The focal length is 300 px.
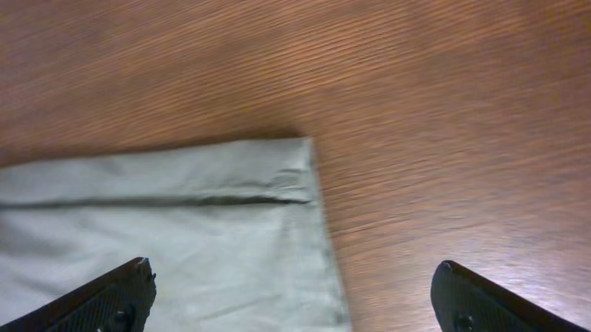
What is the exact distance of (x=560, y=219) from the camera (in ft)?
0.568

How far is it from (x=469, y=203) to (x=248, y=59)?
0.160m

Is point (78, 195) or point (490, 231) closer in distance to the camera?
point (490, 231)

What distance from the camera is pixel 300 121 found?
18.5 cm

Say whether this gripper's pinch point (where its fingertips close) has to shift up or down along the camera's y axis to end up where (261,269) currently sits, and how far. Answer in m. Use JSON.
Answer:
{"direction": "down", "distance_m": 0.032}

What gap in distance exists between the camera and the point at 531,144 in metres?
0.173

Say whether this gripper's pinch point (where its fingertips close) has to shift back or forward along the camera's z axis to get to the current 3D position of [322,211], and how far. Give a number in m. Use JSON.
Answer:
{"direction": "forward", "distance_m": 0.091}

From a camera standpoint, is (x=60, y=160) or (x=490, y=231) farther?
(x=60, y=160)

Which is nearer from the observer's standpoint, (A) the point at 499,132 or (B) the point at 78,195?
(A) the point at 499,132

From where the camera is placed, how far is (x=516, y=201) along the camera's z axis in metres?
0.175

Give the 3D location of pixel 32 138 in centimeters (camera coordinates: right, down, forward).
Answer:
(-17.8, -1.8, 20.3)

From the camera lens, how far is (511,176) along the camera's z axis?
17.5cm

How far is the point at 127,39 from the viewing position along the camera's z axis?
19.4 centimetres

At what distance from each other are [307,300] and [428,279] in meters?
0.075

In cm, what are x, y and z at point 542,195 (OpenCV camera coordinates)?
(14.6, 1.8, 17.4)

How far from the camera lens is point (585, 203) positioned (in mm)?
172

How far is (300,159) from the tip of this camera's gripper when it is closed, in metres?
0.099

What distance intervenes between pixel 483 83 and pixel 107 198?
248mm

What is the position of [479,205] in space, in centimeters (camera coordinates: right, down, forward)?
(11.1, 2.4, 17.7)

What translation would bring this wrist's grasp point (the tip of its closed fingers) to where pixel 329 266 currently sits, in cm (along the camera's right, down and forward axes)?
(2.3, 2.8, 9.2)

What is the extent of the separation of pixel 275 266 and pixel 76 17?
21.1cm

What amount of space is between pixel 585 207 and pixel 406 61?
133mm

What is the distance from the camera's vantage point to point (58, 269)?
205 mm

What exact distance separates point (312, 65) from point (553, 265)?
0.608ft

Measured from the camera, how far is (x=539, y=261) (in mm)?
175
